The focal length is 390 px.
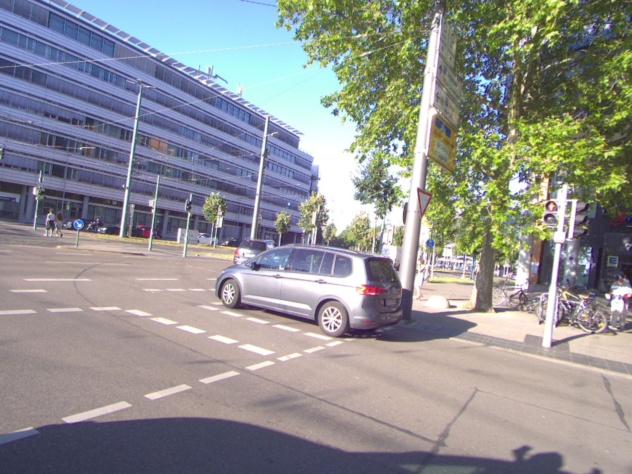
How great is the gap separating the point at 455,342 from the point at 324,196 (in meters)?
29.0

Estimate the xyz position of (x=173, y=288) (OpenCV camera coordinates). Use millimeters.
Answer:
(-3993, 1389, 10868)

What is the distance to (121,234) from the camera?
3631 centimetres

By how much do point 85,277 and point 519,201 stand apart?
40.7 feet

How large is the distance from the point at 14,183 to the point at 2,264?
42.3 m

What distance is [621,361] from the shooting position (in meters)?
8.23

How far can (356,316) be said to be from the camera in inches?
278

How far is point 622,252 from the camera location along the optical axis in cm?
3023

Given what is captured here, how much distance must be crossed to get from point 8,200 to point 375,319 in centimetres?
5356

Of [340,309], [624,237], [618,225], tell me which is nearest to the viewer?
[340,309]

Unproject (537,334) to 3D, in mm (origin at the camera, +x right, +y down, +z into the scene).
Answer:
(5707, 2423, 10078)

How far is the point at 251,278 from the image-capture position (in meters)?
8.49

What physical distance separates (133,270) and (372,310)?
992 centimetres

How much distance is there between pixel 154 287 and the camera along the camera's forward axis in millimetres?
10458

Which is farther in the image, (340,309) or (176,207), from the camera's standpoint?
(176,207)

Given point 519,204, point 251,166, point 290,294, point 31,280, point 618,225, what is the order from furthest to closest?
point 251,166, point 618,225, point 519,204, point 31,280, point 290,294

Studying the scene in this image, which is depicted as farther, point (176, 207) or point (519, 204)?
point (176, 207)

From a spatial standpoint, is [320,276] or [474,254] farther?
[474,254]

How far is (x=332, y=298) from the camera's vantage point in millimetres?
7238

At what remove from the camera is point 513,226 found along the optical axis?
11.5 metres

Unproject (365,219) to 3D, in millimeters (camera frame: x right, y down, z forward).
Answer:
(5882, -1936, 46191)

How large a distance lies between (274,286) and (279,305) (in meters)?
0.40

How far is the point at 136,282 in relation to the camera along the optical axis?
1089 centimetres
